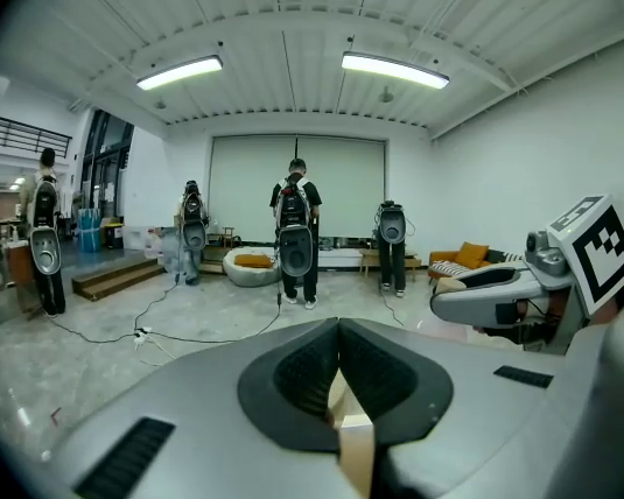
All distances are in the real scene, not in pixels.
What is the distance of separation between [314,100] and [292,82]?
0.602m

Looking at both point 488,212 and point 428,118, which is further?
point 428,118

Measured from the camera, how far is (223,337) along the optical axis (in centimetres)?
145.6

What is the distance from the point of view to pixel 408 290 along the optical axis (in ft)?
7.664

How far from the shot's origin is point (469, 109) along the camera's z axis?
5.263 feet

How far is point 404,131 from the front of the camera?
2850 millimetres

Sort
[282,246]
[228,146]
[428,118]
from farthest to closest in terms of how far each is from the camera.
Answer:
[228,146]
[428,118]
[282,246]

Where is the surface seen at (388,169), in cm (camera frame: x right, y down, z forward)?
(150.8, -159.0, 303.9)

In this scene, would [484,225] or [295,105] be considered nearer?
[484,225]

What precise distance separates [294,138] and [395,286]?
3391 millimetres

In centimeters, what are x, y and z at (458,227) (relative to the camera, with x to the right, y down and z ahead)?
(267.8, -36.1, 253.2)

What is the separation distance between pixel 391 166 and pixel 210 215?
155.56 inches

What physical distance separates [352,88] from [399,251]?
103.30 inches

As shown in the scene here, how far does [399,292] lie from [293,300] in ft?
4.688

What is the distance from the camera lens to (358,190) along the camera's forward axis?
10.911 ft

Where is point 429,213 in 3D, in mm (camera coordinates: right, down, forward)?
(2459, -727, 3118)

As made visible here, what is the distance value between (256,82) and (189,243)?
2.708 meters

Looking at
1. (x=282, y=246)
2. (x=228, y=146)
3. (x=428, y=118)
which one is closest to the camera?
(x=282, y=246)

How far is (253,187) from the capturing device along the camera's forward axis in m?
3.468

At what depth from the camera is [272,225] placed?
3.611 meters

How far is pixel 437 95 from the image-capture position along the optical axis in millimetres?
1698

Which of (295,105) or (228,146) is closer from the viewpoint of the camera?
(295,105)

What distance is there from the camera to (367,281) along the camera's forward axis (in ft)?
9.031
